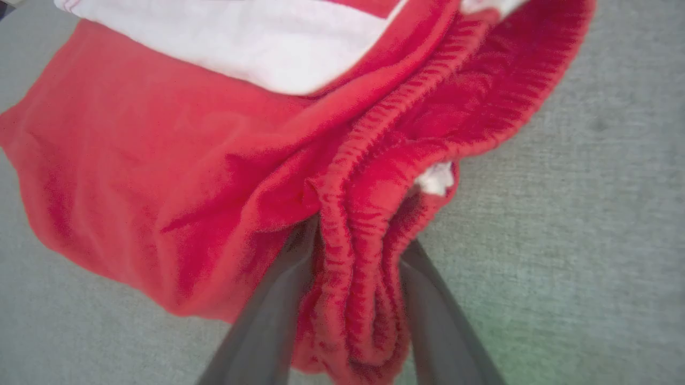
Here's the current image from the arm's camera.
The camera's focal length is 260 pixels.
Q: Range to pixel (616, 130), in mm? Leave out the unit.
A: 81
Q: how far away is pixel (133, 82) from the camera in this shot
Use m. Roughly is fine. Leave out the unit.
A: 0.15
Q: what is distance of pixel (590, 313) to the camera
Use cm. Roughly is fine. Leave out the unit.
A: 8
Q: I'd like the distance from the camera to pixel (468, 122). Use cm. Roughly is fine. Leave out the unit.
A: 9
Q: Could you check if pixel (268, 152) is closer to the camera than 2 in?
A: no
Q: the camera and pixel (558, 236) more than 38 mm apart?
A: yes
